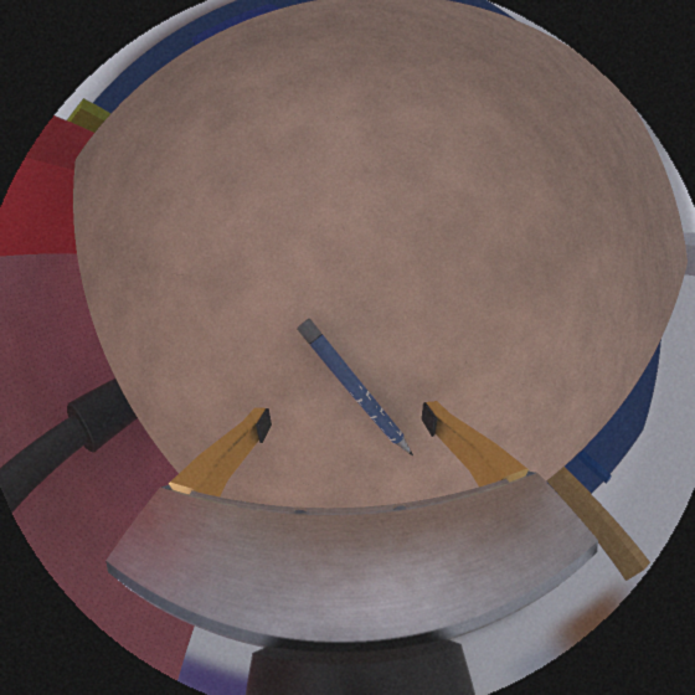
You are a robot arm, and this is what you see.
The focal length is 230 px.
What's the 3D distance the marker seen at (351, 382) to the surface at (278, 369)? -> approximately 2.2 inches
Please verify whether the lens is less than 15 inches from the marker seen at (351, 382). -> yes
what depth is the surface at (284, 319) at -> approximately 6.3 inches
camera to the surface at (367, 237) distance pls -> approximately 5.8 inches
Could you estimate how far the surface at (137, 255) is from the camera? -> approximately 5.5 inches
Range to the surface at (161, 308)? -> approximately 6.1 inches
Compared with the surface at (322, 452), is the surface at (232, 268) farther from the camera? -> no
